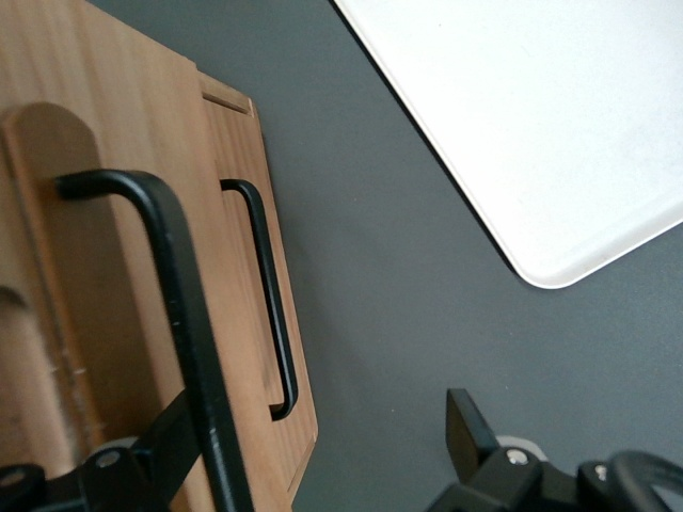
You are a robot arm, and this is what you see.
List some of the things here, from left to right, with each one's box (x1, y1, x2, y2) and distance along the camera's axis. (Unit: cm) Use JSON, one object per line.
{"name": "wooden drawer box", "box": [0, 0, 317, 511], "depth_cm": 11.9}
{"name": "white plastic tray", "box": [336, 0, 683, 288], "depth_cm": 34.4}

